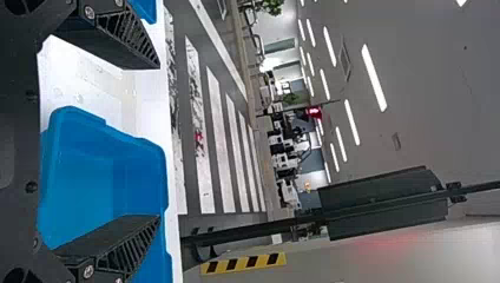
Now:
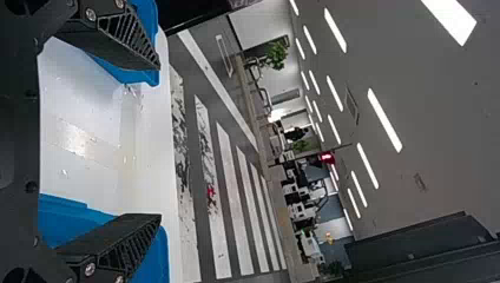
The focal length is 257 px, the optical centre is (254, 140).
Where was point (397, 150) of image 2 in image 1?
[382, 109]
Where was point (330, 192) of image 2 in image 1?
[314, 146]
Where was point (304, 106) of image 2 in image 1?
[298, 58]
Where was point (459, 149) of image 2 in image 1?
[437, 112]
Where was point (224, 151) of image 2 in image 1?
[213, 97]
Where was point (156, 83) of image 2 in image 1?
[153, 20]
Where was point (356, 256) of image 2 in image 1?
[326, 198]
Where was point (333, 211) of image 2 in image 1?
[314, 164]
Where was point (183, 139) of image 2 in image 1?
[172, 82]
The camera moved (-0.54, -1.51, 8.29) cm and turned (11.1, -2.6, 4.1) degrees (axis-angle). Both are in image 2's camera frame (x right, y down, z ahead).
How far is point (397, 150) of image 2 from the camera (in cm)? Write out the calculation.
Match in image 1: (382, 109)
Lens distortion: small
With the camera's turn undone = (382, 109) rotated by (-11.1, 2.6, -4.1) degrees = (395, 149)
Disparity in x = 395 - 397 = -2 px, too small to triangulate
Depth by eye ≈ 429.1 cm
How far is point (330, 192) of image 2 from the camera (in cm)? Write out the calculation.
Match in image 1: (314, 146)
Lens distortion: small
With the camera's turn undone = (314, 146) rotated by (-11.1, 2.6, -4.1) degrees = (330, 192)
Disparity in x = 330 - 330 = 0 px, too small to triangulate
Depth by eye ≈ 1077.2 cm
